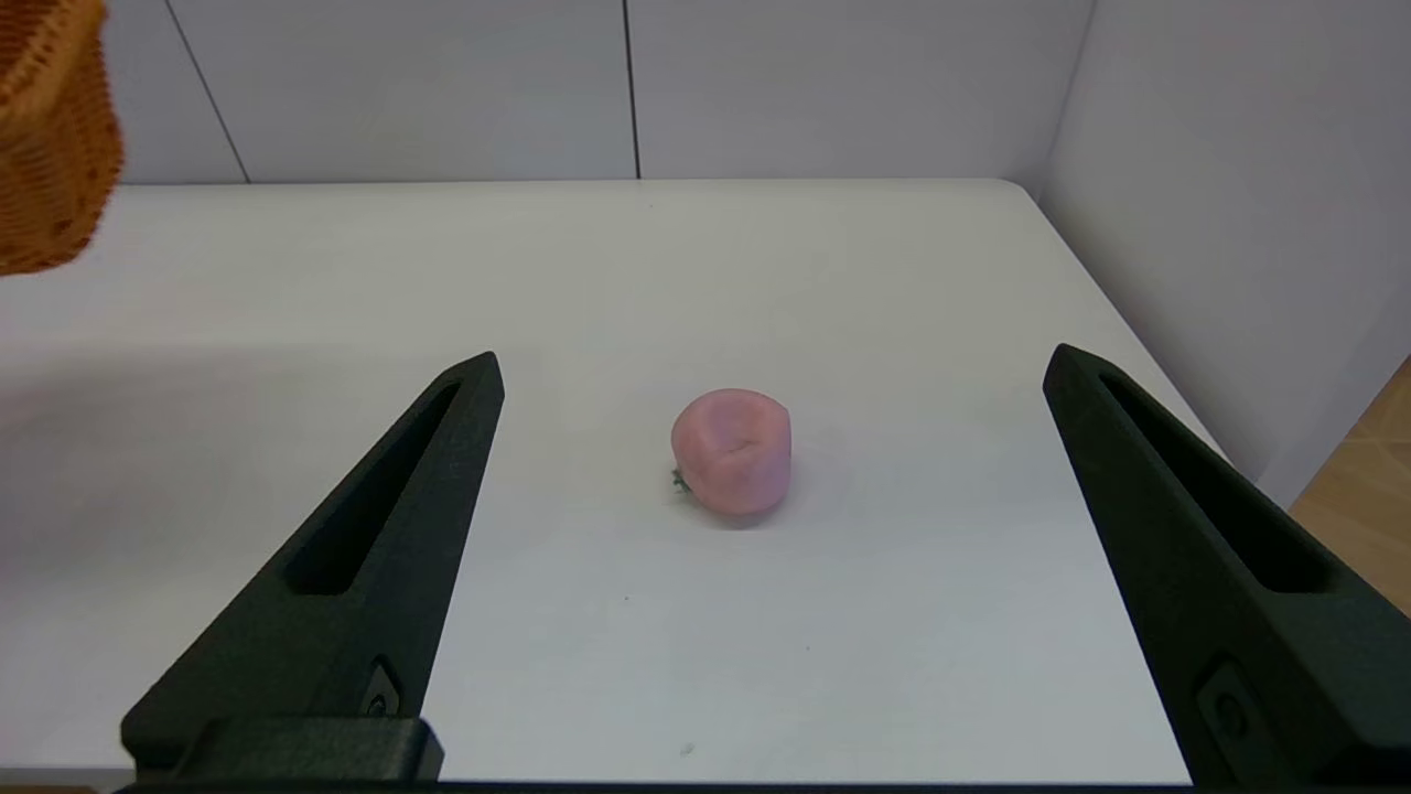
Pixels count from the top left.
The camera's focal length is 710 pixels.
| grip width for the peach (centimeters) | 5.8 |
